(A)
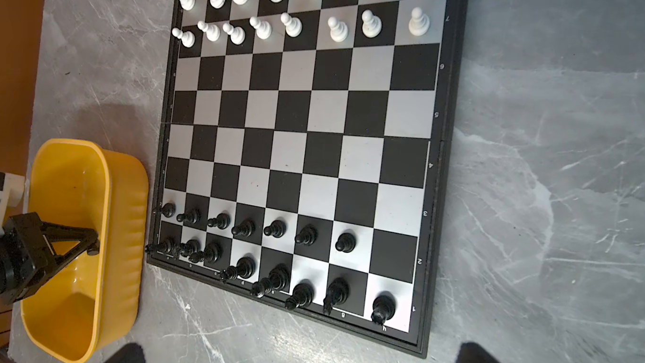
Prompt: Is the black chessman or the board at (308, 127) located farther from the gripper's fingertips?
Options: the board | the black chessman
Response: the board

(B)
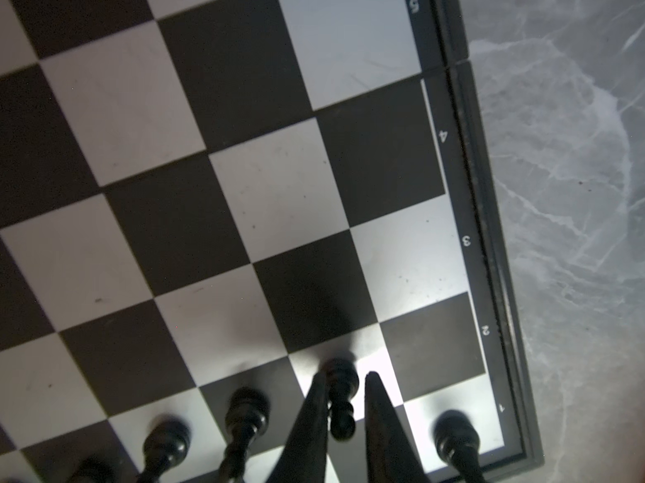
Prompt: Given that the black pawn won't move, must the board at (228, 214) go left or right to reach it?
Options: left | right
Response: right

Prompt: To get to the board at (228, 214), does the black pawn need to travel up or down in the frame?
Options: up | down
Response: up

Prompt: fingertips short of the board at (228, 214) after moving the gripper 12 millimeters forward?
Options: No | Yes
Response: Yes

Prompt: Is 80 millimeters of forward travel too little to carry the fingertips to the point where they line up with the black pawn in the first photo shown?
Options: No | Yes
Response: Yes

